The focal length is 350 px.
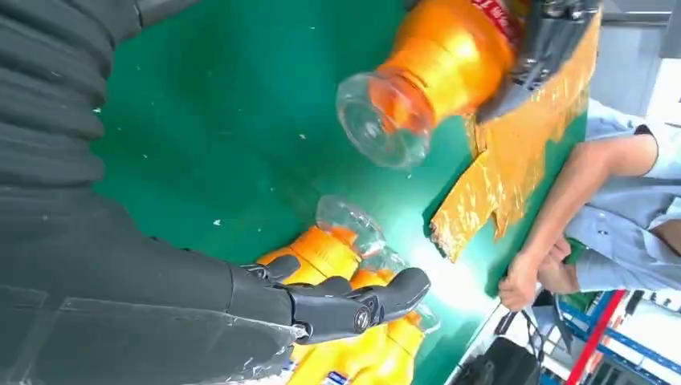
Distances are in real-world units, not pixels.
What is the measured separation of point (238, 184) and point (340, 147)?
9.2 centimetres

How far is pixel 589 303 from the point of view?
2.345 meters

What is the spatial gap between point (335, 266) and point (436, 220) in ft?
0.696

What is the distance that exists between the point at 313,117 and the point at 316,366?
7.86 inches

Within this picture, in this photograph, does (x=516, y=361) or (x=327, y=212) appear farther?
(x=516, y=361)

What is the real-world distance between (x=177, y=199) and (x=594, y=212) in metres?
0.914

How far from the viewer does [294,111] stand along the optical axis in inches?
9.70

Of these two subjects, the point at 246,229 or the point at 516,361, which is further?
the point at 516,361

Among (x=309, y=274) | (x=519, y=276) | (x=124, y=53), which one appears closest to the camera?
(x=124, y=53)

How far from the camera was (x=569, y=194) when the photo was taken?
689 mm

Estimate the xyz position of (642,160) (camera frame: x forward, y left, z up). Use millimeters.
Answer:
(674, -591, 68)

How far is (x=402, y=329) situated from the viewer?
387mm

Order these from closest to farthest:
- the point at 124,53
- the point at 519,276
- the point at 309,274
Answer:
the point at 124,53
the point at 309,274
the point at 519,276

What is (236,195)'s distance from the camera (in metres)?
0.241

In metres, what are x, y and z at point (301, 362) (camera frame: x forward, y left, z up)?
(0.281, 0.032, -0.136)

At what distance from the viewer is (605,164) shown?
2.217 feet

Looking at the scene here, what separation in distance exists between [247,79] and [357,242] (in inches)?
5.65

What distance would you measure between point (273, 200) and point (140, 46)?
0.130 m

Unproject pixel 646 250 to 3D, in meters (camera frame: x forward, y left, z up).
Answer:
(0.740, -0.655, -0.119)

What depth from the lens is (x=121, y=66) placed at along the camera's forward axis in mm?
171

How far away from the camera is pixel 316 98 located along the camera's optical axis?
255 millimetres

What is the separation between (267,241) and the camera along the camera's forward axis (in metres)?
0.273

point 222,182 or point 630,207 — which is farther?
point 630,207
